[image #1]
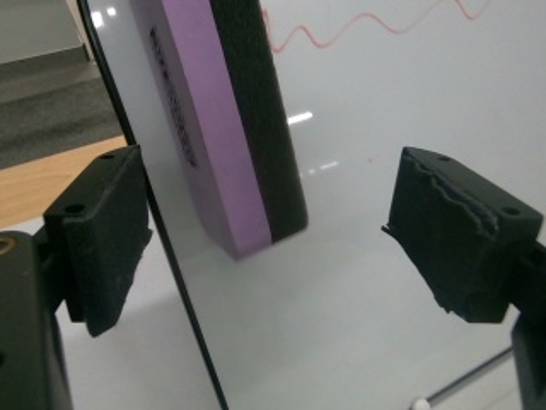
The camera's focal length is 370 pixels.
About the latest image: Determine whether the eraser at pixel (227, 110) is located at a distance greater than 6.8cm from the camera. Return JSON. {"value": true}
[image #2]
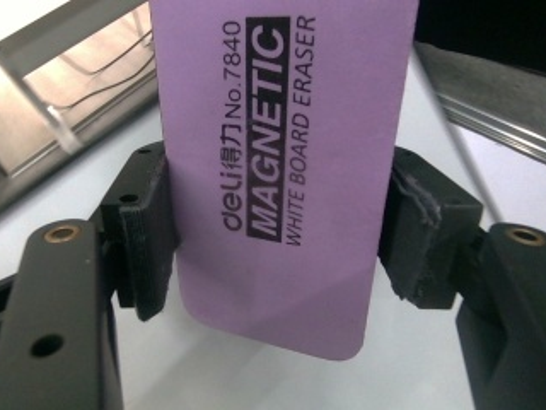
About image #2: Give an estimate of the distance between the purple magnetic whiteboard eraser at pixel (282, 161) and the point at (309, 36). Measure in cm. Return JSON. {"value_cm": 2.8}
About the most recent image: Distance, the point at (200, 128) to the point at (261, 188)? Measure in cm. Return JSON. {"value_cm": 2.1}
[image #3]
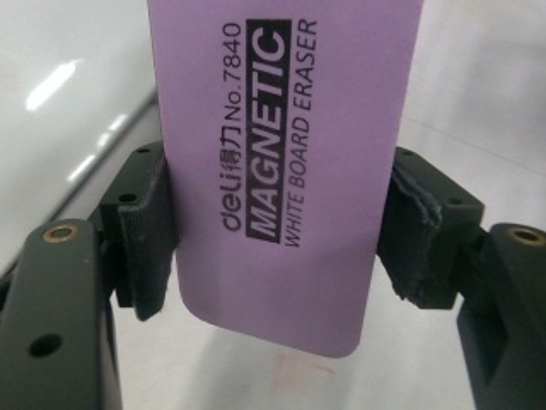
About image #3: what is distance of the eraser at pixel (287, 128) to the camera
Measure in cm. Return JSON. {"value_cm": 8.4}
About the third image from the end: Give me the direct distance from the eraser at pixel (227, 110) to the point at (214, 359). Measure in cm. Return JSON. {"value_cm": 12.5}
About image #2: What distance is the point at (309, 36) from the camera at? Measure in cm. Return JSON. {"value_cm": 7.6}
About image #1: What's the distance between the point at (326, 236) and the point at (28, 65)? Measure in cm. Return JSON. {"value_cm": 170.4}
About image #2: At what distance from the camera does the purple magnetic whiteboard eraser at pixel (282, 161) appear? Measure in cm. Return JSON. {"value_cm": 8.8}
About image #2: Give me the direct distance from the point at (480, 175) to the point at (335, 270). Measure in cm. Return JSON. {"value_cm": 35.0}
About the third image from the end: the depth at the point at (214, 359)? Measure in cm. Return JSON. {"value_cm": 17.8}
